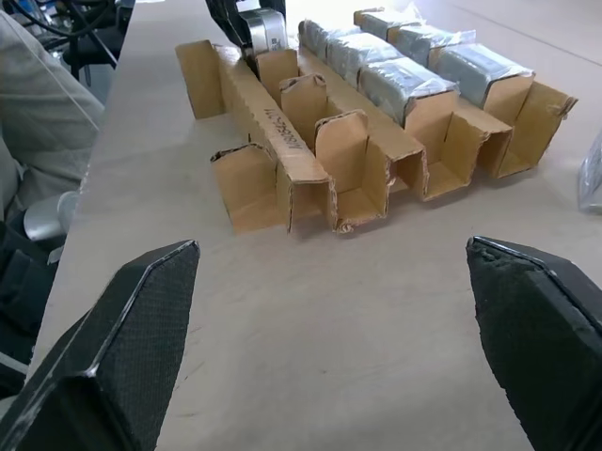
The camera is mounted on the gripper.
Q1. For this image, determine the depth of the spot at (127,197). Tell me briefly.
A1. 21.3 cm.

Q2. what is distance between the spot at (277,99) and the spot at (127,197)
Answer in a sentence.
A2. They're about 11.3 cm apart.

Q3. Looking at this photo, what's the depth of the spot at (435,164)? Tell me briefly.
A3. 18.7 cm or so.

